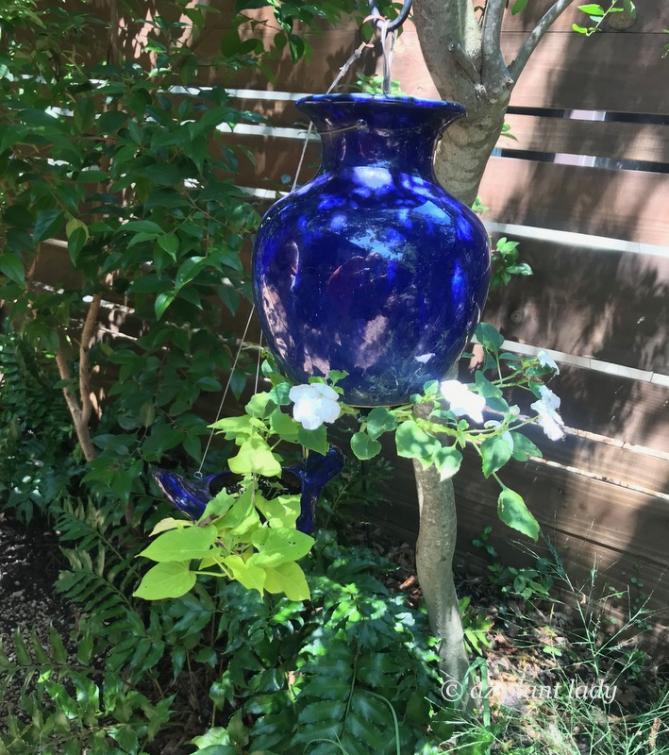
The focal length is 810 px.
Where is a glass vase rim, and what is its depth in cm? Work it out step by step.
Position in the image: (382, 101)
Edges: (301, 97), (463, 105)
Apparent span = √((463 − 301)² + (105 − 97)²) = 162 px
Actual span ≈ 16.3 cm
Depth = focal length × actual span ÷ apparent span = 810 × 16.3 ÷ 162 = 81.5 cm
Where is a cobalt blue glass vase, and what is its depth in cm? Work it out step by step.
Position in the image: (371, 253)
Edges: (362, 403), (382, 97)
Apparent span = √((382 − 362)² + (403 − 97)²) = 307 px
Actual span ≈ 31.3 cm
Depth = focal length × actual span ÷ apparent span = 810 × 31.3 ÷ 307 = 82.6 cm
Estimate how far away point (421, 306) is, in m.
0.814
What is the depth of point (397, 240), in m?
0.792
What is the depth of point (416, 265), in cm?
79.7
